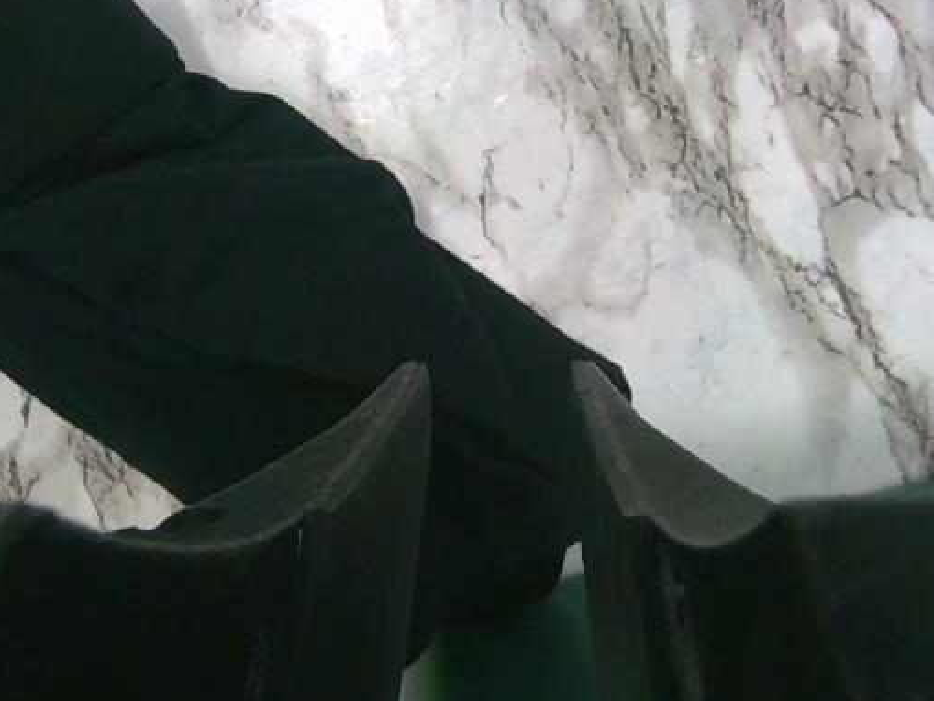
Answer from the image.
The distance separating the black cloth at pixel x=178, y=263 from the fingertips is 0.084 metres.
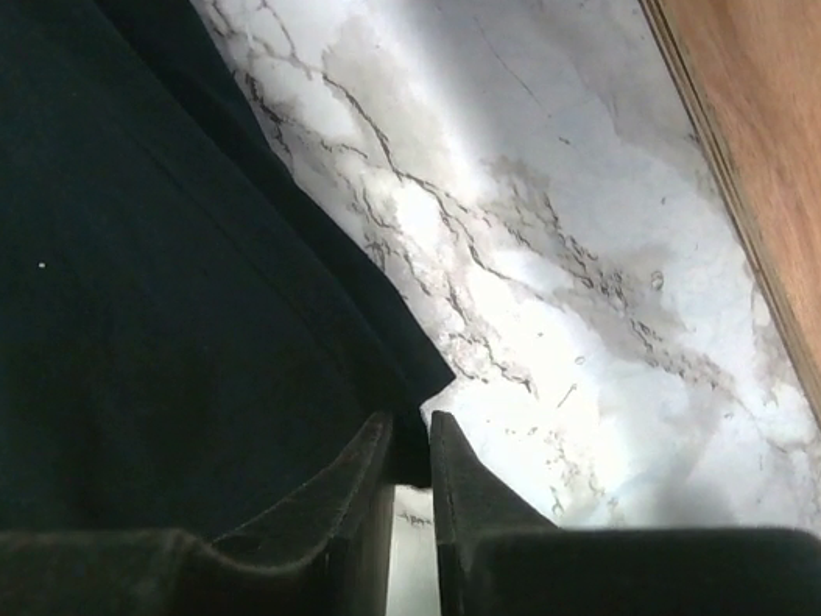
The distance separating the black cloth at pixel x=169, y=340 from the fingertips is 0.081 metres.
